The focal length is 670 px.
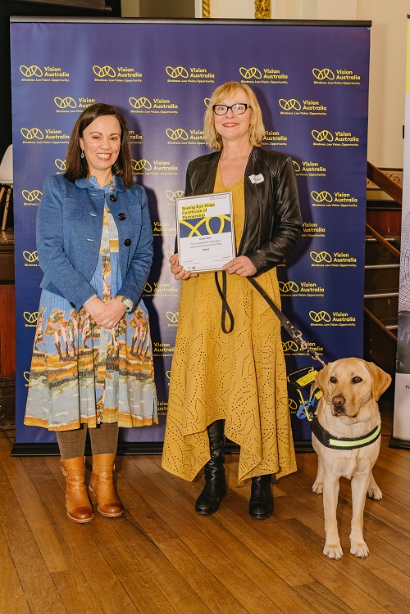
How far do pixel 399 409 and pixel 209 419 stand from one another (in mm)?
1555

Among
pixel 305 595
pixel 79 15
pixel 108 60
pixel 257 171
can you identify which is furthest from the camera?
pixel 79 15

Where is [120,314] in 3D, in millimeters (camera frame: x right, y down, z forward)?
(-359, 33, 2855)

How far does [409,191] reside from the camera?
3.85 metres

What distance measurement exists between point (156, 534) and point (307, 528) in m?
0.64

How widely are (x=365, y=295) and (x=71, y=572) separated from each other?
3548 mm

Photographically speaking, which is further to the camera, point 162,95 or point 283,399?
point 162,95

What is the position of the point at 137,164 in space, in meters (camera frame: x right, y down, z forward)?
(-0.37, -0.78, 3.72)

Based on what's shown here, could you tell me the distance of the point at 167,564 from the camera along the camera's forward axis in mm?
2553

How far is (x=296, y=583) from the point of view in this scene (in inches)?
95.3

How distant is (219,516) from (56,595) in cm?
87

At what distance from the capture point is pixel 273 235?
2902 mm

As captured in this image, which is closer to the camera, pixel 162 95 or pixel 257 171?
pixel 257 171

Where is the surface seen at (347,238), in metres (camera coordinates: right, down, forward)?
(0.81, -0.39, 3.83)

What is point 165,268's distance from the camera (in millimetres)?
3779

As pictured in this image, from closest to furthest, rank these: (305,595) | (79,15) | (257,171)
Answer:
(305,595) < (257,171) < (79,15)

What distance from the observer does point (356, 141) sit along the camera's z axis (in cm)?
376

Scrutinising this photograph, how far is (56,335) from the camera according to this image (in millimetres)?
2836

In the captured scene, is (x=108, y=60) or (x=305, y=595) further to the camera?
(x=108, y=60)

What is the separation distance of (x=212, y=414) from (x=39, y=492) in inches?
39.4

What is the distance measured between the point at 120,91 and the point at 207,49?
1.71ft

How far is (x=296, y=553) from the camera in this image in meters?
2.64

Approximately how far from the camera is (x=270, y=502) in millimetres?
3004
